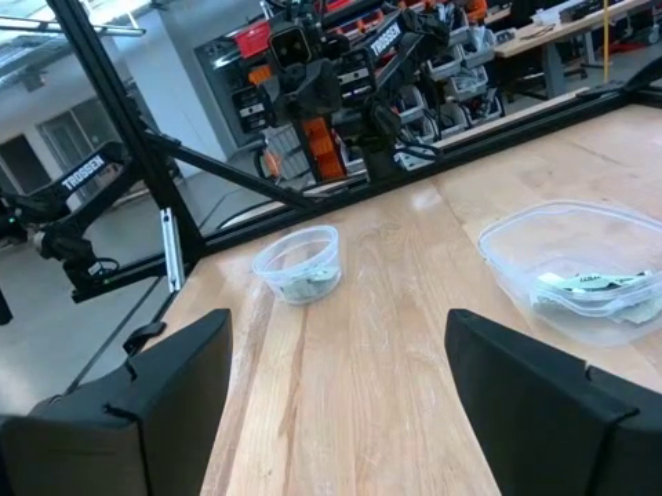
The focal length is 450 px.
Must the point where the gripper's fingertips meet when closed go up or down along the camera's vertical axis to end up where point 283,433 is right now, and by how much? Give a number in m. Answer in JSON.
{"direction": "down", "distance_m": 0.119}

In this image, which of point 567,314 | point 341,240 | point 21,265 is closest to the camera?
point 567,314

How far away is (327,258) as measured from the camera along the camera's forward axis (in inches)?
19.10

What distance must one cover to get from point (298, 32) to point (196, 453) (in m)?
0.55

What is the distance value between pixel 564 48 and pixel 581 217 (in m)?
2.27

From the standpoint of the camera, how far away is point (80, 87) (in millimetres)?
4676

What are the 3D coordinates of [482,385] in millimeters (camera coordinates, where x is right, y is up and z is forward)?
(30, -27, 92)

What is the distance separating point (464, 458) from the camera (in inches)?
10.44

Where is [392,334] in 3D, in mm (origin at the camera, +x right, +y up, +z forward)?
(52, -75, 394)

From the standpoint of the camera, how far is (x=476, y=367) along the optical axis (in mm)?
94

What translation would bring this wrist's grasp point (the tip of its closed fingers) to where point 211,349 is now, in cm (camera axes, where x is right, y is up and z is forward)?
(-2.5, -0.1, -2.4)

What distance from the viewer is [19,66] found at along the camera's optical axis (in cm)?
444.9

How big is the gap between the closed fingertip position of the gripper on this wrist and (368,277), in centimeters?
39.4

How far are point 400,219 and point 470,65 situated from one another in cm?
169.0

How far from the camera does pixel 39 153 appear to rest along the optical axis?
4.67 meters

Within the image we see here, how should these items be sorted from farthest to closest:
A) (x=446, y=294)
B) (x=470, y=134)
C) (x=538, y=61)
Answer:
(x=538, y=61), (x=470, y=134), (x=446, y=294)

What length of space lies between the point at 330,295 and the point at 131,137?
431mm

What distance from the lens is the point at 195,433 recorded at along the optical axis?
78mm

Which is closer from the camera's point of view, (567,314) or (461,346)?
(461,346)

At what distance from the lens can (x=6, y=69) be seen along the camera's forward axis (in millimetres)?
4413

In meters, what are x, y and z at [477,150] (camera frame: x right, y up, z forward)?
(0.222, 0.148, 0.702)

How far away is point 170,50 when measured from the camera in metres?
4.85

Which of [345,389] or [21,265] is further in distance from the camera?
[21,265]

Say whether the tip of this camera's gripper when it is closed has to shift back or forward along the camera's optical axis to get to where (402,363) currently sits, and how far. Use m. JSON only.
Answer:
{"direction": "forward", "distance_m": 0.248}

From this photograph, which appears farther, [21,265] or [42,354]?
[21,265]

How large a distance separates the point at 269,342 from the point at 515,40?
217.9 cm

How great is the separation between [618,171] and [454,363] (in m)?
0.50
